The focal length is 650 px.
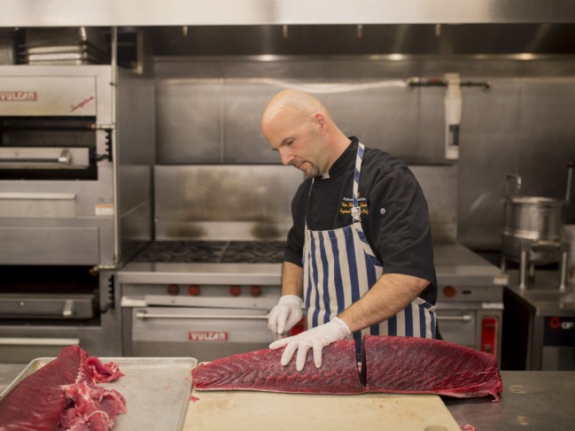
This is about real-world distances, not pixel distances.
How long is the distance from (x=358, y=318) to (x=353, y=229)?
14.9 inches

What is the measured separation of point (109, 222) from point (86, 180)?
15.2 inches

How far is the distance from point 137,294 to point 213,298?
0.38 meters

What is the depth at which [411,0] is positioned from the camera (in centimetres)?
307

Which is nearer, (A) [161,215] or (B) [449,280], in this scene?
(B) [449,280]

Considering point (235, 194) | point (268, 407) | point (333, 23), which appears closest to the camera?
point (268, 407)

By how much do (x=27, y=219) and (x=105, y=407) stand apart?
1.77 meters

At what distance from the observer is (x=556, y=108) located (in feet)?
13.1

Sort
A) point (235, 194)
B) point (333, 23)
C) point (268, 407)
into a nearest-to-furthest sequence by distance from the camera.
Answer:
point (268, 407), point (333, 23), point (235, 194)

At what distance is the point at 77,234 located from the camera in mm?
3140

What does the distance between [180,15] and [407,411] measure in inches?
87.6

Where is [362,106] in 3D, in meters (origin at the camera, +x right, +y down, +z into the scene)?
(0.47, -0.67, 4.02)

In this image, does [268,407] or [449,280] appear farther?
[449,280]

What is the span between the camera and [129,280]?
311cm

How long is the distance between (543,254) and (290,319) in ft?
5.57

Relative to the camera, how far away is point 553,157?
402cm

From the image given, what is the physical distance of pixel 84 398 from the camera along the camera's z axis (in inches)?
62.6

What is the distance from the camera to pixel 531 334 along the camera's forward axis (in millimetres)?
3130

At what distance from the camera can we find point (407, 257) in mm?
1950

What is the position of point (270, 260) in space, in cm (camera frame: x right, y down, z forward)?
(-9, 24, 338)

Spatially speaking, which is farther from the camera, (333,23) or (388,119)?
(388,119)

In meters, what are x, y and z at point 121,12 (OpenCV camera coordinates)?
(-0.79, -0.97, 3.10)

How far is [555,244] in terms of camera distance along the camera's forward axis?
3.31m
